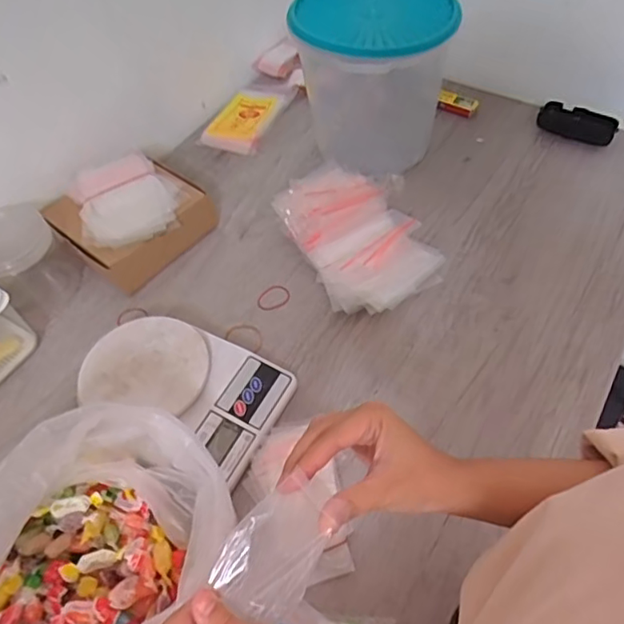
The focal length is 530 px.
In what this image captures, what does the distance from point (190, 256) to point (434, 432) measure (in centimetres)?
39.2

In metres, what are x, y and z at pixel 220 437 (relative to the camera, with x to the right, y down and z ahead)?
(-0.092, 0.126, 0.539)

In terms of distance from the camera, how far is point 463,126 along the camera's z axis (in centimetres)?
82.1

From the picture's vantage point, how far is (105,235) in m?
0.655

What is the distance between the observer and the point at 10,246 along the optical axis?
2.199 feet

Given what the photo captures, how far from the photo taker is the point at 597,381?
552 mm

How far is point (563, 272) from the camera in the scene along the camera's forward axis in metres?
0.646

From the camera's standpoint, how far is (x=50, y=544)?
47.4cm

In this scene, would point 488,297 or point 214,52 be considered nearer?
point 488,297

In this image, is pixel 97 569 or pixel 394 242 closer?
pixel 97 569

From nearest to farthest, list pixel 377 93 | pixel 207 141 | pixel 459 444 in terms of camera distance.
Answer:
pixel 459 444 < pixel 377 93 < pixel 207 141

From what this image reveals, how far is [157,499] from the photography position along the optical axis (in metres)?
0.481

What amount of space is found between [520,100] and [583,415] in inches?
22.28

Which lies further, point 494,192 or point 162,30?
point 162,30

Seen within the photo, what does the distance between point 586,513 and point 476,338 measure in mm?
358

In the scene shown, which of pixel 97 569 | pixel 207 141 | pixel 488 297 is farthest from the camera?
pixel 207 141

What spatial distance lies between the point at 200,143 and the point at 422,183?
0.348m

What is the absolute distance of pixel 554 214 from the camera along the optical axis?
2.294ft

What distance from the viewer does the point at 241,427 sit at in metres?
0.545

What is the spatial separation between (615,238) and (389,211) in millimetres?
292

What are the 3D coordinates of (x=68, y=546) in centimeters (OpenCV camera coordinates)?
(-21.5, 20.8, 47.7)

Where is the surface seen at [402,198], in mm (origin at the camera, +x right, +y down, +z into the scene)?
(124, -154, 729)

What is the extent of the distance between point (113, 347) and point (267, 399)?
180 millimetres
